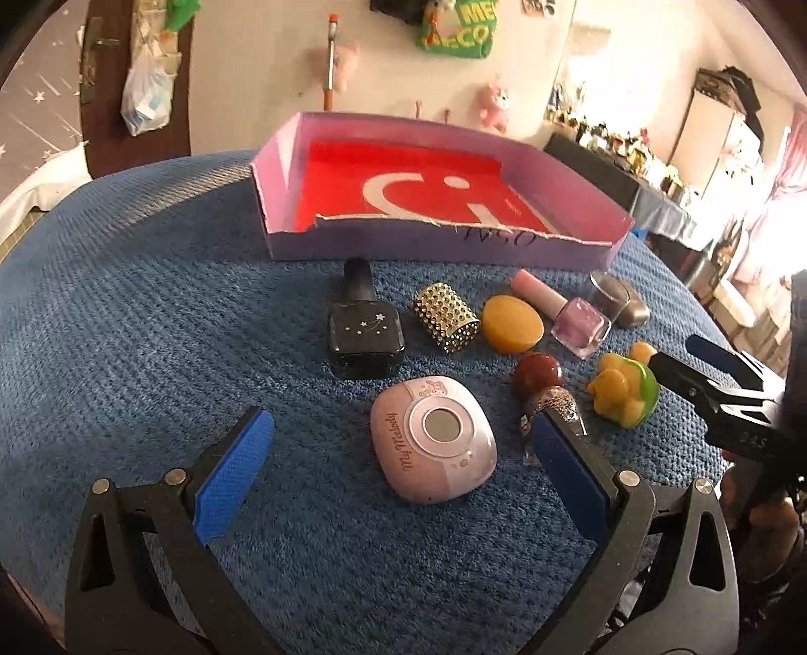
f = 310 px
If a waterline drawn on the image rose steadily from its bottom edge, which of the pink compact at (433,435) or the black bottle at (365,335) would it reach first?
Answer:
the pink compact
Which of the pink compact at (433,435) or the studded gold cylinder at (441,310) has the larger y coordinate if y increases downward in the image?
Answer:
the pink compact
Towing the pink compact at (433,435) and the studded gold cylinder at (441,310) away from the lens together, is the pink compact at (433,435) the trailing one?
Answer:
yes
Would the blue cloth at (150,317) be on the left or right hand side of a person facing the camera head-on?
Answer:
right
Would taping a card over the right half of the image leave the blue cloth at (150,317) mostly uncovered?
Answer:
yes
